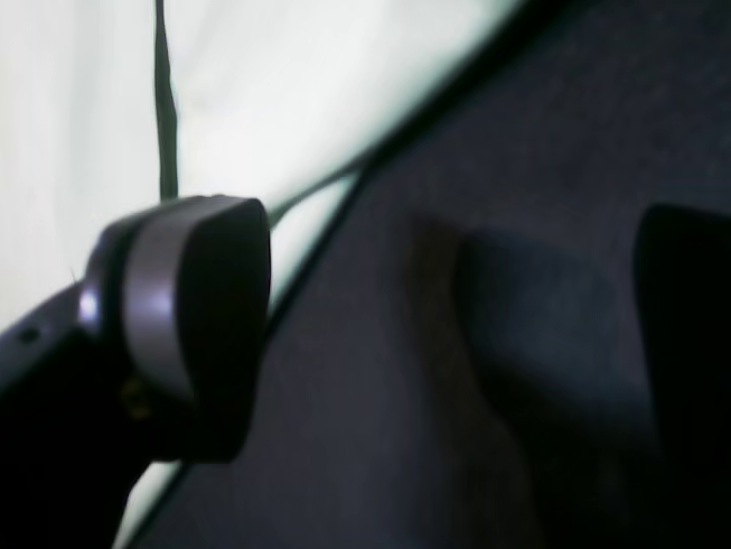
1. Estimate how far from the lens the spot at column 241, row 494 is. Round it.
0.23 m
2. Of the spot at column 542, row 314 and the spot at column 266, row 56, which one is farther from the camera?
The spot at column 266, row 56
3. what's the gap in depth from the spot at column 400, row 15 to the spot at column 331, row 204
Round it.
0.03 m
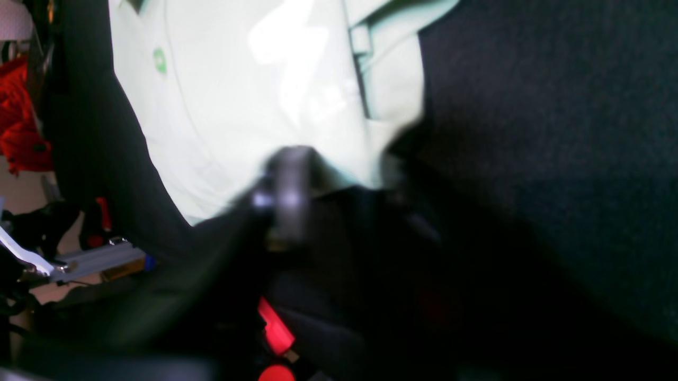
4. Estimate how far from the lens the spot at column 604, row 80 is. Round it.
0.07 m
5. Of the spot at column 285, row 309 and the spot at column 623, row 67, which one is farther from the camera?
The spot at column 285, row 309
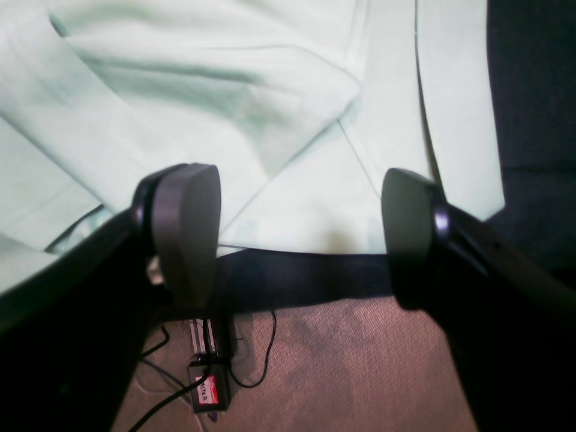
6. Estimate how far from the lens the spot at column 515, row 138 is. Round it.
0.19 m
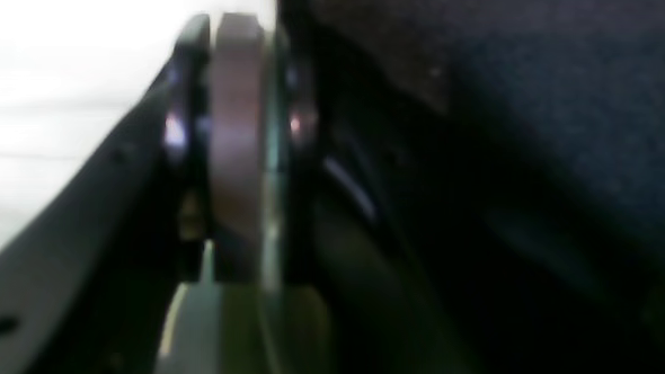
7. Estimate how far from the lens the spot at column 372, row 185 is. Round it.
0.08 m
